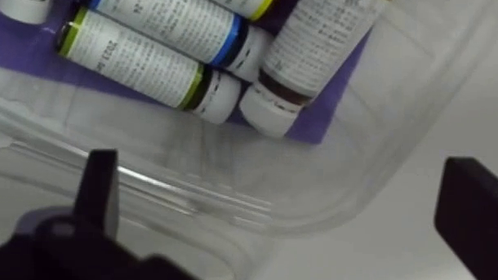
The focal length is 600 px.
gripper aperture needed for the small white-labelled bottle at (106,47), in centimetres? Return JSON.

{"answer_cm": 2.1}

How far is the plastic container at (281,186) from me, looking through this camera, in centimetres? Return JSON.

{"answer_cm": 29.1}

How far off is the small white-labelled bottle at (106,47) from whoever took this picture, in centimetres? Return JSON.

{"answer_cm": 23.2}

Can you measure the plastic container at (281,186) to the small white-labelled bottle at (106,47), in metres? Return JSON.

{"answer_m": 0.116}

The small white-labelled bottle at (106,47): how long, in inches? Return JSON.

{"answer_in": 3.0}

